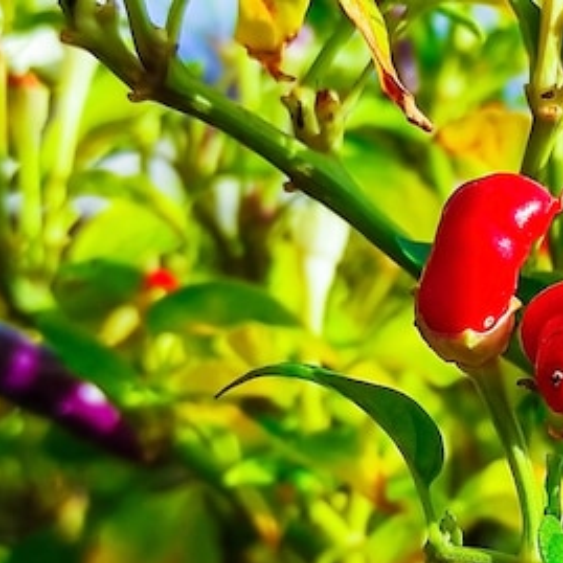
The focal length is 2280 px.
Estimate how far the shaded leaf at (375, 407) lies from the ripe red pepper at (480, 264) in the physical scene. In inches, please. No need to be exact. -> distance from the ripe red pepper at (480, 264) to the shaded leaf at (375, 407) is roughly 1 in
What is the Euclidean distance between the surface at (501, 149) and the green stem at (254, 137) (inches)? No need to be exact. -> In the real scene, the surface at (501, 149) and the green stem at (254, 137) are separated by 3 in, point to point.
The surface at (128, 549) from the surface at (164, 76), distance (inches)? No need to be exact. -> From the surface at (128, 549) to the surface at (164, 76) it is 5 in.
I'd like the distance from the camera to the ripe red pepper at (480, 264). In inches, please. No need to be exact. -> Measured from the camera, the ripe red pepper at (480, 264) is 10 in away.
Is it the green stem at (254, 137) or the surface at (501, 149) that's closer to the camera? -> Out of the green stem at (254, 137) and the surface at (501, 149), closest to the camera is the green stem at (254, 137).
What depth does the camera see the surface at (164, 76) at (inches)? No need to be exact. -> From the lens, the surface at (164, 76) is about 11 in away.
